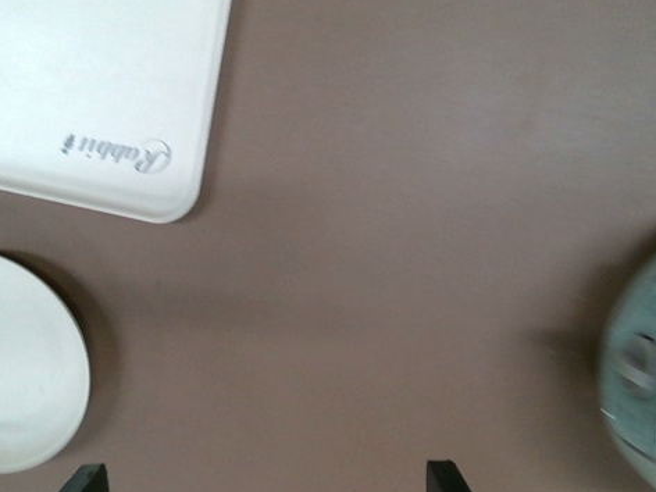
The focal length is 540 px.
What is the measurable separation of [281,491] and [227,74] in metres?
0.352

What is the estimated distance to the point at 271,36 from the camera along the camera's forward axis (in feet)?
1.320

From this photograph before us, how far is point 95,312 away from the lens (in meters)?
0.443

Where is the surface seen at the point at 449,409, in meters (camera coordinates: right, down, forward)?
(0.101, 0.136, 0.445)

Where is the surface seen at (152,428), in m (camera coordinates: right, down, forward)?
(-0.155, 0.161, 0.458)

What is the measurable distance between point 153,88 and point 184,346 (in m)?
0.208

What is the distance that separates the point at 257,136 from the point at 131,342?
203mm

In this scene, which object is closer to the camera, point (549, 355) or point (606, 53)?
point (606, 53)

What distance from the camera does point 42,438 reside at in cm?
44.8

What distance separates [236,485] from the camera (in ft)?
1.523

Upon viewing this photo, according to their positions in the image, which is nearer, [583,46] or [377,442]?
[583,46]

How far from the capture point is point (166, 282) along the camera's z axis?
436 millimetres

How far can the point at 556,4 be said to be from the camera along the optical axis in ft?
1.288

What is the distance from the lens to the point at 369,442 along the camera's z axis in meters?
0.453

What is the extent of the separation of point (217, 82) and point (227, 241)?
0.121m

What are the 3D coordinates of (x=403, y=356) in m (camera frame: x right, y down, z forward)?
(0.061, 0.091, 0.439)

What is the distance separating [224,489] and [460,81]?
0.392 m

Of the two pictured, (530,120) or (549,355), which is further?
(549,355)

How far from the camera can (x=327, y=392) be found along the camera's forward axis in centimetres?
44.7

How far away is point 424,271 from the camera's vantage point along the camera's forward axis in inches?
16.82

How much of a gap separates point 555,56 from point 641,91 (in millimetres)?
67
